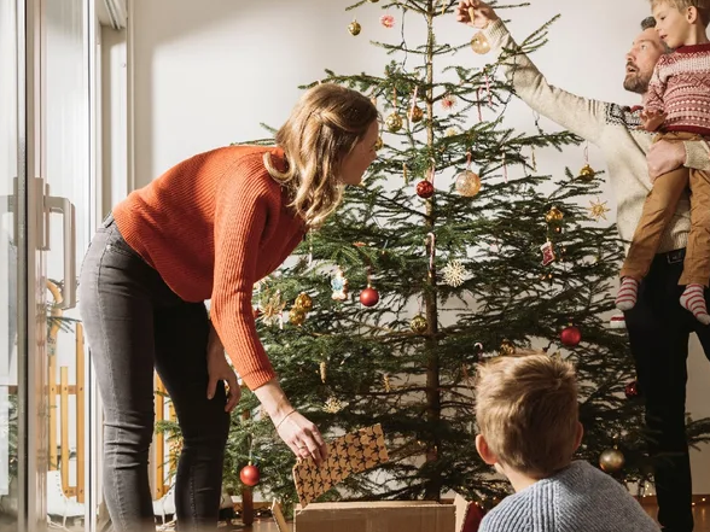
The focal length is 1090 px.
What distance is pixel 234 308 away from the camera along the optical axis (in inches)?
66.5

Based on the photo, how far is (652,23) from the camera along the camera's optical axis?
3612 mm

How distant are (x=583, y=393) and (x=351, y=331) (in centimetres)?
65

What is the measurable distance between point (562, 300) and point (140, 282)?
124 centimetres

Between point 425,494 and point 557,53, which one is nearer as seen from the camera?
point 425,494

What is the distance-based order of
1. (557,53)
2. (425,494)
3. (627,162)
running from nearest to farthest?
(425,494) < (627,162) < (557,53)

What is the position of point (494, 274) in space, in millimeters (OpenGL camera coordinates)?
(351, -21, -2741)

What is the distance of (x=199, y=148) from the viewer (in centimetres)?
398

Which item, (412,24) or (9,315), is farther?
(412,24)

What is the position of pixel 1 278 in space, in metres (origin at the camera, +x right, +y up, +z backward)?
(-0.59, -0.02, -1.84)

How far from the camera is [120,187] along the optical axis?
12.5 feet

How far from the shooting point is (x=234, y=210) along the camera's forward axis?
1.76 metres

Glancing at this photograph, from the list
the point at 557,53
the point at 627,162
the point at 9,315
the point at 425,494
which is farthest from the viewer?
the point at 557,53

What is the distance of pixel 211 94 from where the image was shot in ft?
13.2

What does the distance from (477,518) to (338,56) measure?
219 centimetres

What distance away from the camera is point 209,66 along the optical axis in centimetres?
402

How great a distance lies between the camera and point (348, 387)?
8.75 ft

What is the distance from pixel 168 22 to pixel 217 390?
7.70 feet

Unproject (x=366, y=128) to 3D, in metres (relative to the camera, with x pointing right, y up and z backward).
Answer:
(0.02, 0.24, -1.87)

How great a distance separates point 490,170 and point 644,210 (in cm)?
59

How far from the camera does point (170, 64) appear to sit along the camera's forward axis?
4008 mm

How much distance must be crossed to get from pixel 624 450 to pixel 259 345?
4.51 feet

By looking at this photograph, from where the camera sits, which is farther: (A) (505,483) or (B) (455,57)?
(B) (455,57)
